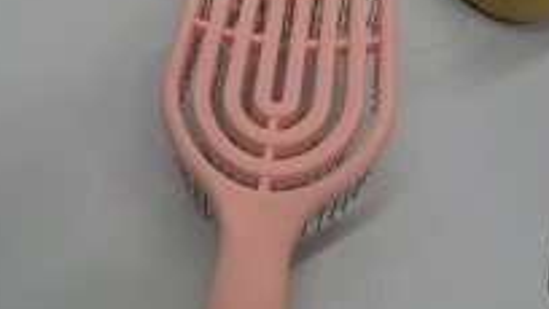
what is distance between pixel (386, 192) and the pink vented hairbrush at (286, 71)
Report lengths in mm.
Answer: 56
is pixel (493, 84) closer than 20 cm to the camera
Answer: no
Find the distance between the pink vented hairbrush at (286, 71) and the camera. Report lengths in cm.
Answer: 19.3
